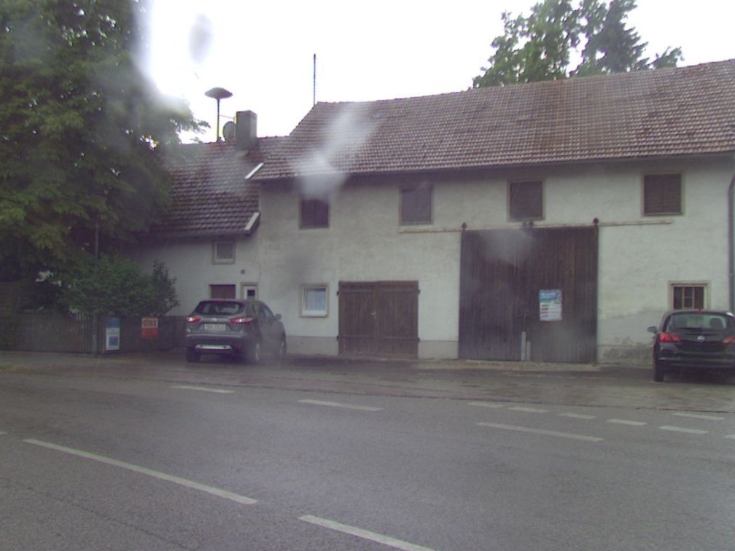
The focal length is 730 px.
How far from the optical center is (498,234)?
67.0 ft

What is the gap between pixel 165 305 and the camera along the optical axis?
2106 cm

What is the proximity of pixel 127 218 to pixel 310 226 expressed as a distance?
17.7 ft

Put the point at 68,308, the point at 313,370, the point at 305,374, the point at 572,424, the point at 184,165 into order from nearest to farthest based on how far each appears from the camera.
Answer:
the point at 572,424 < the point at 305,374 < the point at 313,370 < the point at 68,308 < the point at 184,165

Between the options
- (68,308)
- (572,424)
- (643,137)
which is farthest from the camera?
(643,137)

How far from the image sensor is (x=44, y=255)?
18.4 meters

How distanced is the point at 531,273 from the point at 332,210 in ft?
19.8

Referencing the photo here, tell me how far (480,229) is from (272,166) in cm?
681

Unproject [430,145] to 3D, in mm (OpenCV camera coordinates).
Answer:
(1858, -3777, 22056)

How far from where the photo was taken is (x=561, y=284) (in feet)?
65.1

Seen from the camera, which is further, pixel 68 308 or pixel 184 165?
pixel 184 165

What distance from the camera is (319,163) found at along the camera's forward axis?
72.6 ft

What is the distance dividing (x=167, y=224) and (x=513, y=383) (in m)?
13.8

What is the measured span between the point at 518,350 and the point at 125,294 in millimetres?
10596

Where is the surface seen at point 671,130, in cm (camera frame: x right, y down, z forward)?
(796, -371, 1987)

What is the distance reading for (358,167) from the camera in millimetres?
21242

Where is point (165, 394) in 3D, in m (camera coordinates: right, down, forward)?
(-3.31, 1.89, 11.63)

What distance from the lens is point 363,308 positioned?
842 inches

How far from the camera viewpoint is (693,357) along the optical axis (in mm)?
14392

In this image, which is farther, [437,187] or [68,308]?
[437,187]

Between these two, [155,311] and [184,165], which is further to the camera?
[184,165]

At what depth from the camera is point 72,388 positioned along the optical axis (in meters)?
12.6

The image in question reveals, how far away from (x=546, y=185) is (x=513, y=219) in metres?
1.23
